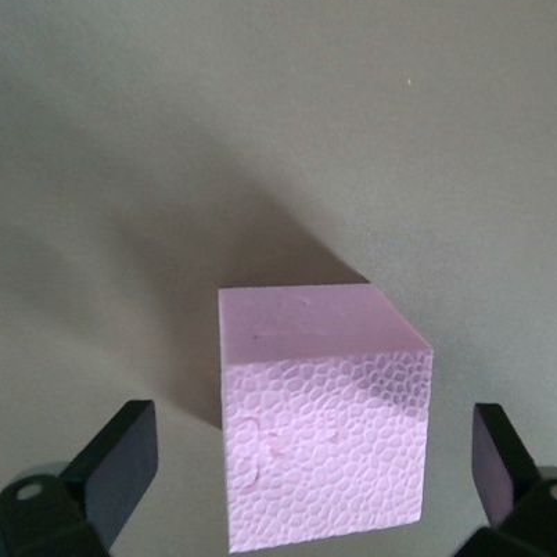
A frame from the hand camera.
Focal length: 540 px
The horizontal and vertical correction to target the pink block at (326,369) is 0.5 centimeters right and 2.6 centimeters up.
